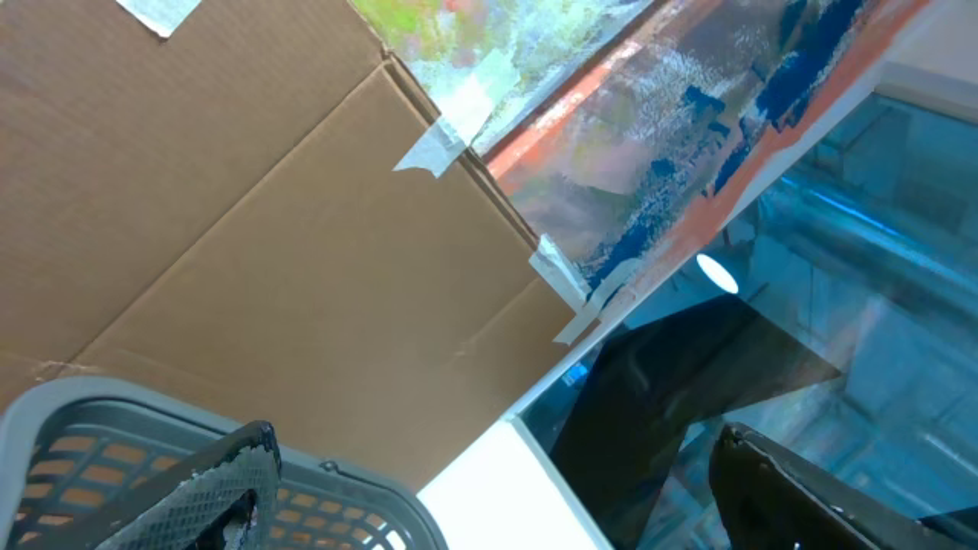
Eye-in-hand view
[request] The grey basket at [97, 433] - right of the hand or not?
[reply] no
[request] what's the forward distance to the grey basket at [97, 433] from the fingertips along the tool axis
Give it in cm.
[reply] 19.5cm more.
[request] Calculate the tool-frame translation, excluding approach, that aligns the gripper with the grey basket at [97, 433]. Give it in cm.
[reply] Move the gripper 28.4cm left and 18.5cm down.
